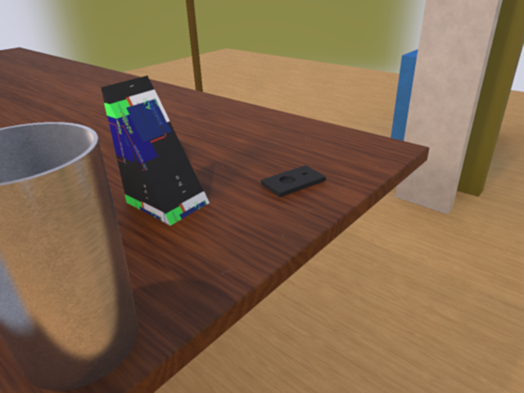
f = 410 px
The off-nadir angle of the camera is 60°.
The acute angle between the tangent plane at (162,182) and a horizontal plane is 60°.
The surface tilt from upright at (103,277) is 1°.
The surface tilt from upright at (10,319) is 2°.
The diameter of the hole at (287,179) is 2.7 cm.
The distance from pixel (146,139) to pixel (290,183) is 23.2 cm.
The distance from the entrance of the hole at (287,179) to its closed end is 0.6 cm.
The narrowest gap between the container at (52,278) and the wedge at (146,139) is 15.3 cm.
